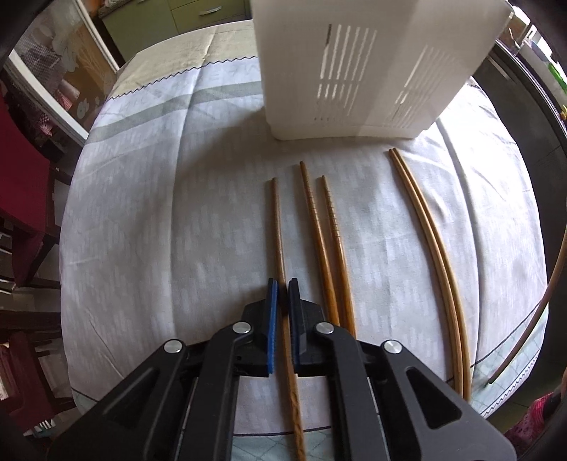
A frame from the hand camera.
the spot at pixel x=315, y=287–the spot at pixel x=440, y=312 distance (cm): 10.2
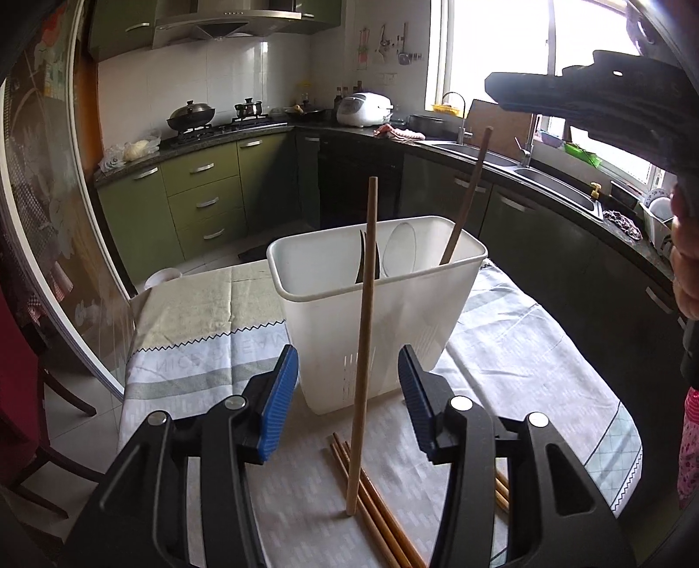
the spot at pixel x=427, y=380–the spot at pixel x=521, y=140 distance (cm): 140.3
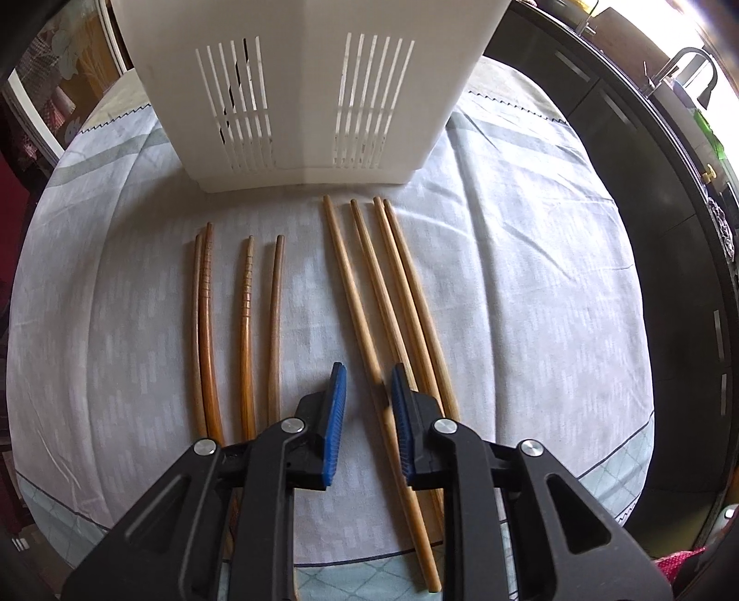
the spot at pixel x=162, y=187–the spot at pixel x=297, y=449 distance (cm): 17.8
